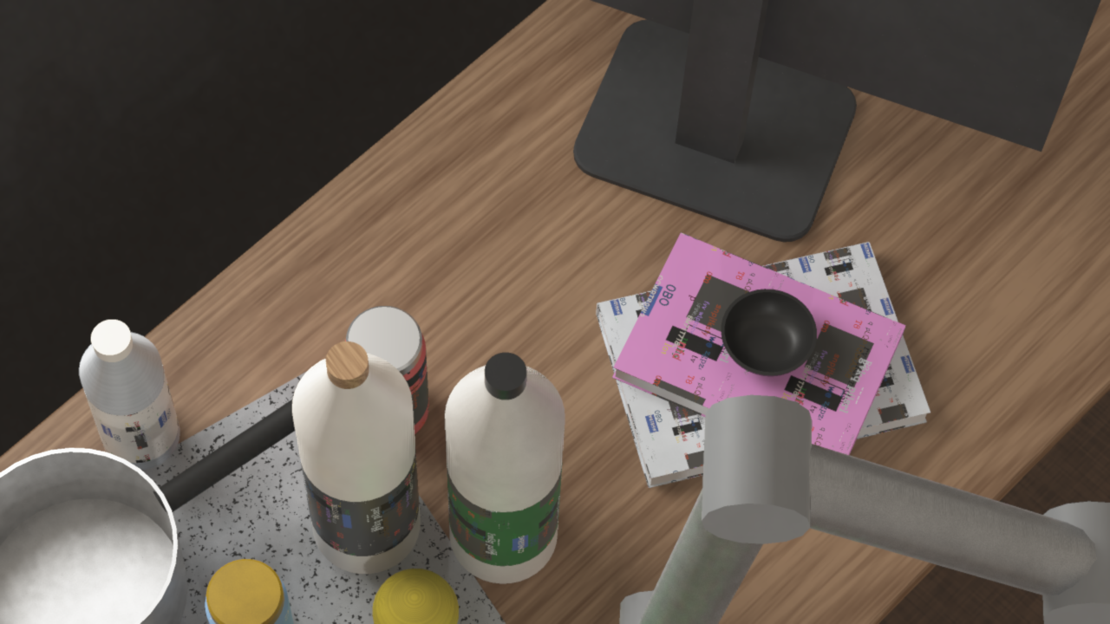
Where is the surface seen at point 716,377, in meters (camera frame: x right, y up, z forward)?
(0.133, -0.054, 2.067)

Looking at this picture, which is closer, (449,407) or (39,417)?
(449,407)

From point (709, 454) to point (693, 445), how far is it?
0.562 meters

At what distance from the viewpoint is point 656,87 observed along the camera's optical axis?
7.305ft

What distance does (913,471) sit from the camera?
6.820 feet

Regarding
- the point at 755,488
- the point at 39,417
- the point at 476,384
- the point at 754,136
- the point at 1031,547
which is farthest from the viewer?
the point at 39,417

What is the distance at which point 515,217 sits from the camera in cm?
217.6

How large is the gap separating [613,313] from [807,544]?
25.4cm

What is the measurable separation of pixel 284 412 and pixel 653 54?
0.513 meters

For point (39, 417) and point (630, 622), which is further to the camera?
point (39, 417)

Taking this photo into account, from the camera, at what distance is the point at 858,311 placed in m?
2.097

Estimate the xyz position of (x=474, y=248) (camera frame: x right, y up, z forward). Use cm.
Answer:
(-6.9, 5.5, 216.2)

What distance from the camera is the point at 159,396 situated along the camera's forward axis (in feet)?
6.474

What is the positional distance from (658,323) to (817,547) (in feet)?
0.742

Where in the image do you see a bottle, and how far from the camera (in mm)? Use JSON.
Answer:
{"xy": [504, 469], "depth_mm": 1816}

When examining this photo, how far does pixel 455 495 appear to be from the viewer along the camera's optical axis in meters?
1.909

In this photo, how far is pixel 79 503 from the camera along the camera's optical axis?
80.44 inches

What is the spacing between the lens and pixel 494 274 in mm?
2151
